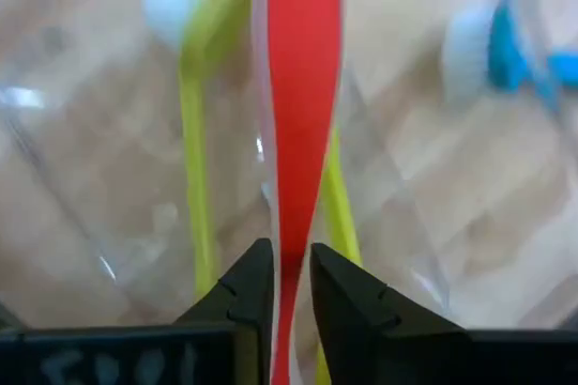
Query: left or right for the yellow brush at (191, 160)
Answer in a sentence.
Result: The yellow brush at (191, 160) lies to the gripper's left.
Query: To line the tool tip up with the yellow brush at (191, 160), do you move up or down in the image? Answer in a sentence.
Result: To aim directly at the yellow brush at (191, 160), the end effector must shift, in its own camera frame, up.
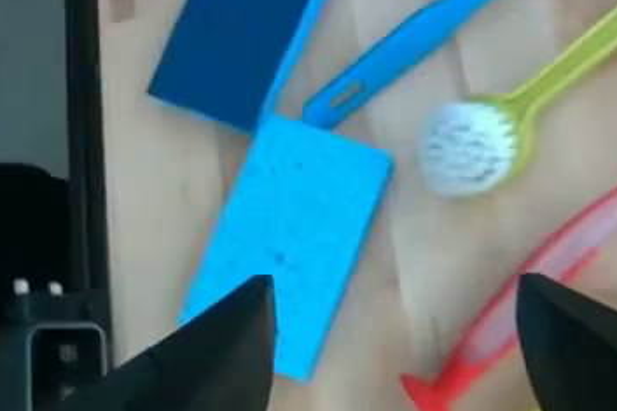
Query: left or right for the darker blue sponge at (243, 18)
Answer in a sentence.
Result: The darker blue sponge at (243, 18) lies to the gripper's left.
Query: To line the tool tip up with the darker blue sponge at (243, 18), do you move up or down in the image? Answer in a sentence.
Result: To aim directly at the darker blue sponge at (243, 18), the end effector must shift, in its own camera frame, up.
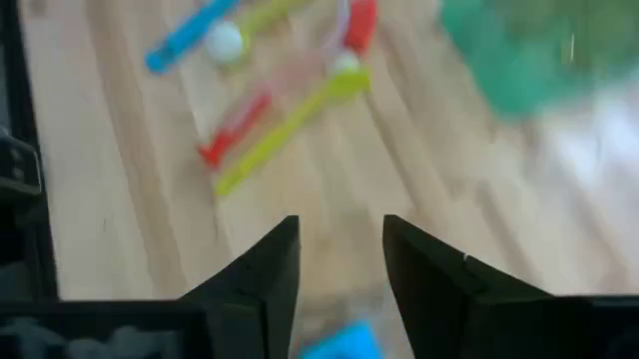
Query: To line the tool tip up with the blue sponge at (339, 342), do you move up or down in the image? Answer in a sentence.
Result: To aim directly at the blue sponge at (339, 342), the end effector must shift, in its own camera frame, down.
